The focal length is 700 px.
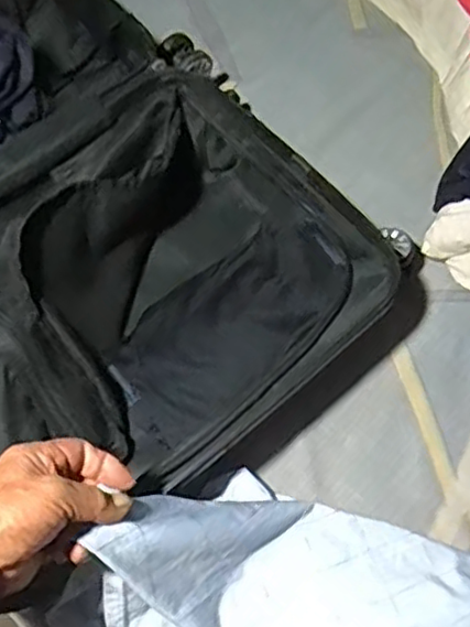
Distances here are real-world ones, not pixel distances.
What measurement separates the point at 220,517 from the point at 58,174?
401 mm

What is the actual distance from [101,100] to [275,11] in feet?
1.139

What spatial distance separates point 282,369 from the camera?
646 mm

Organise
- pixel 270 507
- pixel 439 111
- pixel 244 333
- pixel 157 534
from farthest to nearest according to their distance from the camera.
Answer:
pixel 439 111, pixel 244 333, pixel 270 507, pixel 157 534

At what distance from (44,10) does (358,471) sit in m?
0.683

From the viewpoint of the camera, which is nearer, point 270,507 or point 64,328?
point 270,507

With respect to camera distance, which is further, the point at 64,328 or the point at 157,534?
the point at 64,328

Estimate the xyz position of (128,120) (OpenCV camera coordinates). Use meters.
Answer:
(-0.110, -0.202, 0.792)

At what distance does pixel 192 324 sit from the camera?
69.7 centimetres

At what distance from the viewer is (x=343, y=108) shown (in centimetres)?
91.1

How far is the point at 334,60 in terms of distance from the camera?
0.954 meters

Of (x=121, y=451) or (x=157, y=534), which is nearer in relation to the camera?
(x=157, y=534)

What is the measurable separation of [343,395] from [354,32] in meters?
0.539

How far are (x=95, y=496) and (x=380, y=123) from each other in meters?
0.613

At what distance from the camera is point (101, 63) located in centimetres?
88.2

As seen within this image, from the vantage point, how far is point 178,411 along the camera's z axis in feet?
2.139

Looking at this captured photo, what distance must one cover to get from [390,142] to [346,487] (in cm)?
43.5

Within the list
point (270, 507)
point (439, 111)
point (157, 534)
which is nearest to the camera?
point (157, 534)

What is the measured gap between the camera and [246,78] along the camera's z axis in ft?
3.129

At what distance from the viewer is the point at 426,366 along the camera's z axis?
72.0cm

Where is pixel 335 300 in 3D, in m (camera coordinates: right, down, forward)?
(0.098, -0.011, 0.676)

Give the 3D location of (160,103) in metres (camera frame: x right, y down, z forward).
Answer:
(-0.077, -0.224, 0.801)

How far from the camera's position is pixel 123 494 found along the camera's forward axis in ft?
1.666
